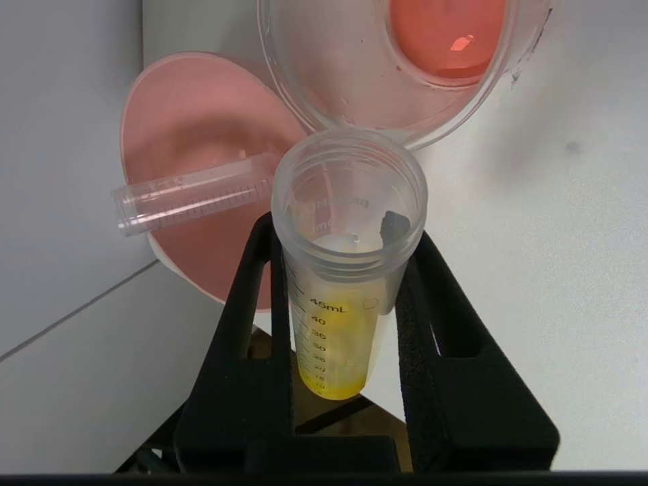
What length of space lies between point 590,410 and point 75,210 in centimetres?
38.1

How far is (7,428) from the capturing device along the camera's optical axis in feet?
1.20

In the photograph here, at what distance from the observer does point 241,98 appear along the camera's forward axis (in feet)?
0.88

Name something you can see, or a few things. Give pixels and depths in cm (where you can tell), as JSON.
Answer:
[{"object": "empty clear tube", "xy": [191, 198]}, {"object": "beaker", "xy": [306, 88]}, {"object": "pink bowl", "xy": [177, 121], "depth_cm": 27.2}]

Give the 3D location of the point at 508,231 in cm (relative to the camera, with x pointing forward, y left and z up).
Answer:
(24.6, -10.2, 0.6)

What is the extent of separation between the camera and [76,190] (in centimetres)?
32.0

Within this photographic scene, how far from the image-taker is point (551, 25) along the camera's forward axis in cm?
19.4

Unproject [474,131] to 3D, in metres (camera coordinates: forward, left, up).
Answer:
(0.231, -0.078, 0.058)

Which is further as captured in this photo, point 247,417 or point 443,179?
point 443,179

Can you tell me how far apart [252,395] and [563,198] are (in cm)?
20.7

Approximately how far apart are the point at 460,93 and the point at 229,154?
15.8 centimetres

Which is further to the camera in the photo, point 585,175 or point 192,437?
point 585,175

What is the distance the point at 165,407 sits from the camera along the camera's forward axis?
64.9 cm

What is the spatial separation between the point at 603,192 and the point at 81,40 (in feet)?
1.03

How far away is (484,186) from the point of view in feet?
0.79

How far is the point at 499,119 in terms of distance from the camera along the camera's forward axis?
0.22m

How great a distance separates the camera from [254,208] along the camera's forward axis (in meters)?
0.31

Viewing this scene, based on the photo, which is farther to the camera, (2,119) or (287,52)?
(2,119)
